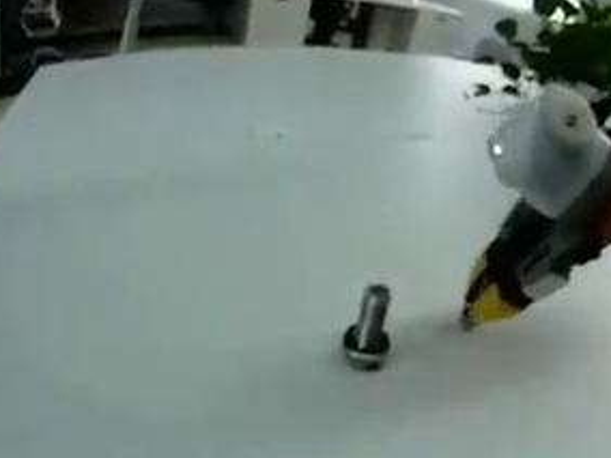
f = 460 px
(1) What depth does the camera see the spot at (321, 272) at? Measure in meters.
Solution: 0.43 m.
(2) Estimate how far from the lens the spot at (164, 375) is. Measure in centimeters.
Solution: 32 cm.
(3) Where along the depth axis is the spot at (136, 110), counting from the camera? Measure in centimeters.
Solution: 73 cm.
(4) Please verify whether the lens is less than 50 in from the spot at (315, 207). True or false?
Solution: True.
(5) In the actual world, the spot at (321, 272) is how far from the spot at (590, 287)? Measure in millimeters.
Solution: 307 mm.
